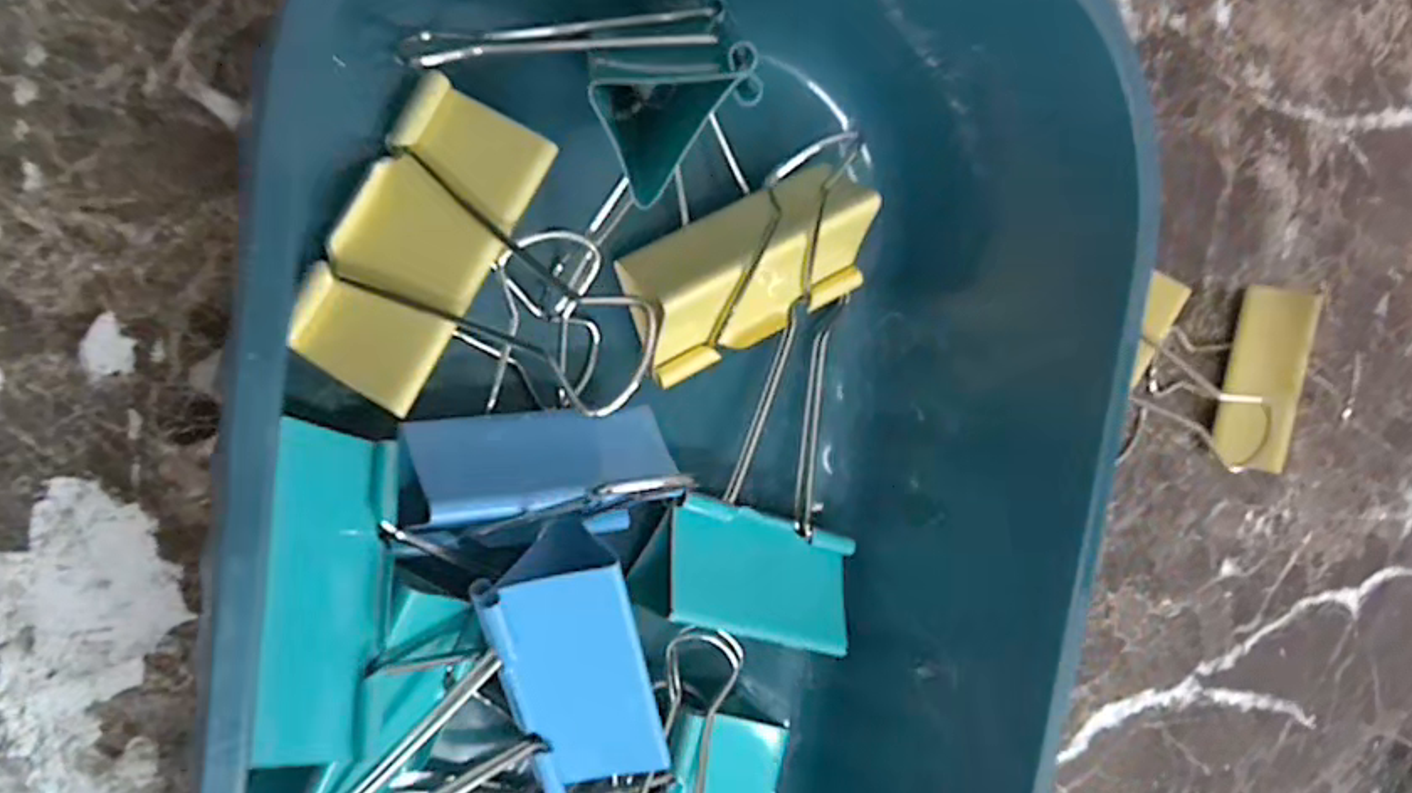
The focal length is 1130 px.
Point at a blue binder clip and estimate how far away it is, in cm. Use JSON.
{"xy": [553, 612], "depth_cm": 20.8}
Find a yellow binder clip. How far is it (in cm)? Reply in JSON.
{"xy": [765, 254], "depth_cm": 22.1}
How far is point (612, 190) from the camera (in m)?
0.222
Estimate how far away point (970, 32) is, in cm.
21.0
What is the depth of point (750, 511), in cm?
24.1
